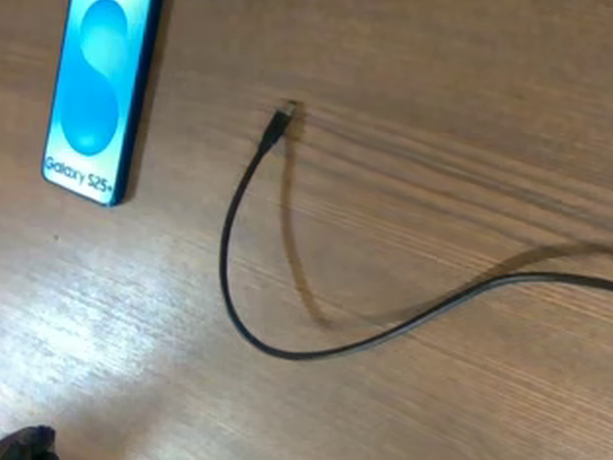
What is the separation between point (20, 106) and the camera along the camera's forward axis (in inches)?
19.18

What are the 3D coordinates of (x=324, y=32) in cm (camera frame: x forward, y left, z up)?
(35.6, -1.1, 11.0)

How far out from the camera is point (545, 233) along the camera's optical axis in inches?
11.75

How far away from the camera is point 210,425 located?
0.41m

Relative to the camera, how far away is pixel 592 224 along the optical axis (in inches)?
11.30

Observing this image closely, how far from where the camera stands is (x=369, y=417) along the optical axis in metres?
0.35

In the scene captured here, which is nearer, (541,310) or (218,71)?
(541,310)

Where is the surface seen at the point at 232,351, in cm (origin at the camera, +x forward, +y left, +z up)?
(39.9, 4.5, -7.5)

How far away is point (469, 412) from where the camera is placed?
0.32 m

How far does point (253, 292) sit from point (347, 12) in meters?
0.17

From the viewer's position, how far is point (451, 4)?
12.51 inches

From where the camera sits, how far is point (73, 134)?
17.70 inches

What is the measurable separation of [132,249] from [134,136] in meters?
0.07

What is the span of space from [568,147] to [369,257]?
11.9 cm

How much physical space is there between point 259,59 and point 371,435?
0.740 ft

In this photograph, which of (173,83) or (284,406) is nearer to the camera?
(284,406)

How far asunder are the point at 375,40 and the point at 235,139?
0.343ft

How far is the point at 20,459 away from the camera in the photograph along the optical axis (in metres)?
0.09

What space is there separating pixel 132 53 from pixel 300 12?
0.12 meters

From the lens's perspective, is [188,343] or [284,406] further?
[188,343]

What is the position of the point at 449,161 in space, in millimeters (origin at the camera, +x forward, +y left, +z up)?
(322, -74, 35)

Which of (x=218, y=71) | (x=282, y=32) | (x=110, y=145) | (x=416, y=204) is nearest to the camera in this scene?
(x=416, y=204)

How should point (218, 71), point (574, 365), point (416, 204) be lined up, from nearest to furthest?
point (574, 365), point (416, 204), point (218, 71)
